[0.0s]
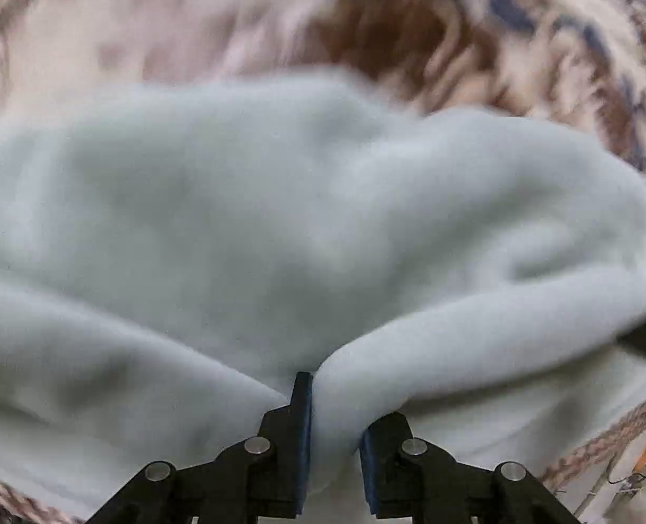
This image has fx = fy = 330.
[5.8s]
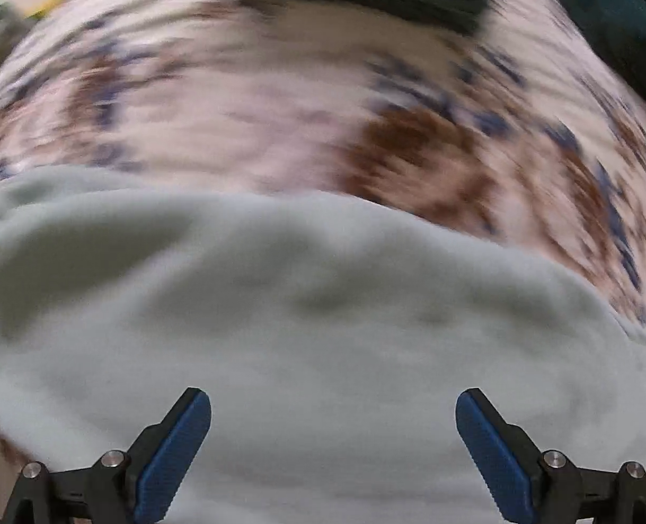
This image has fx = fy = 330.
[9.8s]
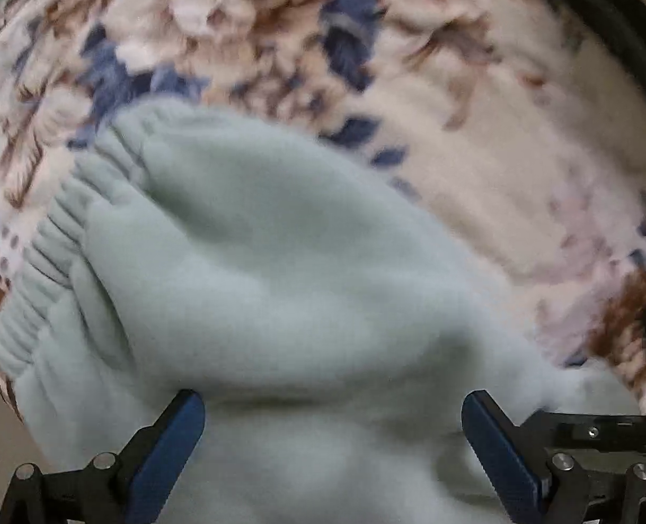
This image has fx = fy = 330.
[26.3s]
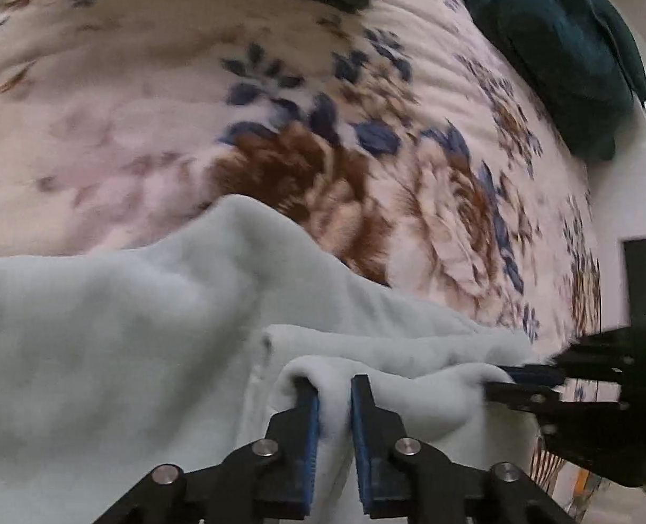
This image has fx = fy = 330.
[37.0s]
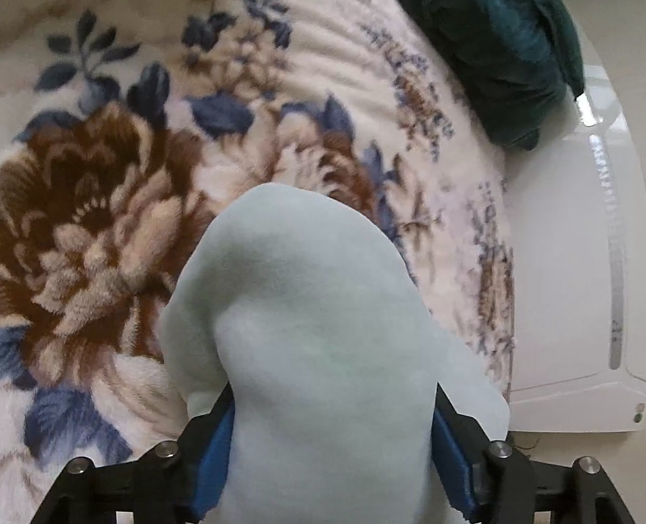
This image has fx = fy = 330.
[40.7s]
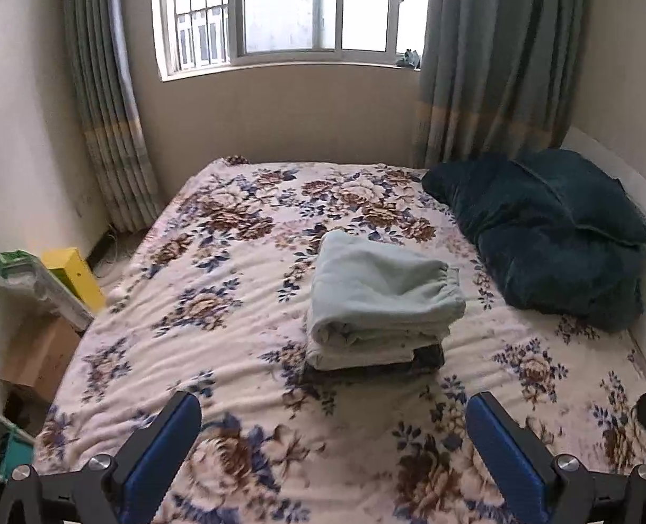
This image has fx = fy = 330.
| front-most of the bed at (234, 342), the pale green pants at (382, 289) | The pale green pants. |
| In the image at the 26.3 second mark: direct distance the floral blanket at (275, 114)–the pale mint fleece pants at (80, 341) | 20 cm. |
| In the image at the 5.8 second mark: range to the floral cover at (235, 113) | 27 cm. |
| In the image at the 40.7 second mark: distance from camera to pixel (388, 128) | 156 cm. |
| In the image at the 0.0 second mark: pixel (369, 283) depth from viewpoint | 12 cm. |
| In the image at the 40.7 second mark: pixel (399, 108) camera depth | 148 cm. |
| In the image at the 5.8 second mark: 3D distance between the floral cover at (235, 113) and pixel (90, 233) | 17 cm. |
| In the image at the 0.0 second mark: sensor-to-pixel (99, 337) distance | 10 cm. |
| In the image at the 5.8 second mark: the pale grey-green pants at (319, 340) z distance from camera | 19 cm. |
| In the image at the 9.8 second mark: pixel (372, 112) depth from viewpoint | 17 cm. |
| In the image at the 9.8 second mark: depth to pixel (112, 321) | 13 cm. |
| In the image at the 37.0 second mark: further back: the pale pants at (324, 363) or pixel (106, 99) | Pixel (106, 99). |
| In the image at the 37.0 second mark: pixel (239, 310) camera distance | 10 cm. |
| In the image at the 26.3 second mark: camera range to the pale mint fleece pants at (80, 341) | 10 cm. |
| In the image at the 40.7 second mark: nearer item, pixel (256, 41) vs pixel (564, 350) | Pixel (564, 350). |
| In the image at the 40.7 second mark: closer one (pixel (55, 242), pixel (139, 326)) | Pixel (139, 326). |
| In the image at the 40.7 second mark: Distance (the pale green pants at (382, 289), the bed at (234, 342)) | 38 cm. |
